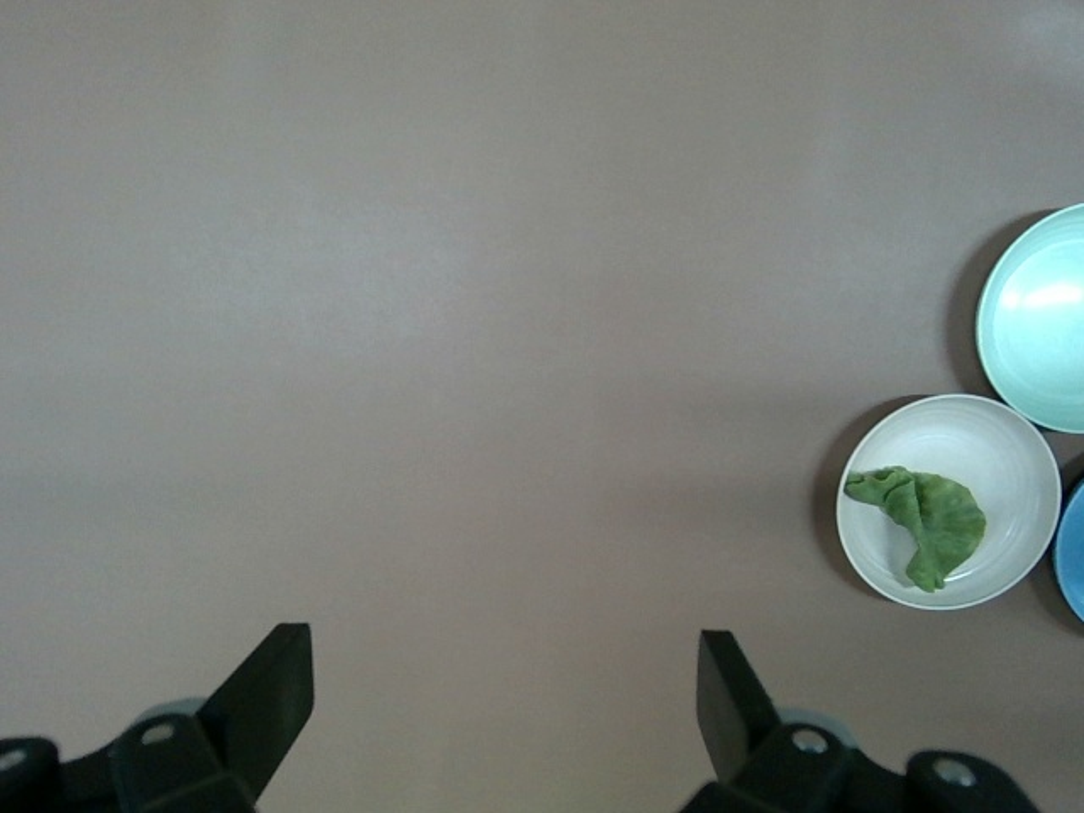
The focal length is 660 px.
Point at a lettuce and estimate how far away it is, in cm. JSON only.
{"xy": [939, 508], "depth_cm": 58.4}
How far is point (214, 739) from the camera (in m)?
0.11
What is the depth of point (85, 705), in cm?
64.9
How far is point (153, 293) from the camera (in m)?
0.60
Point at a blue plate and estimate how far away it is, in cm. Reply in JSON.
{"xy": [1028, 331], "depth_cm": 57.5}
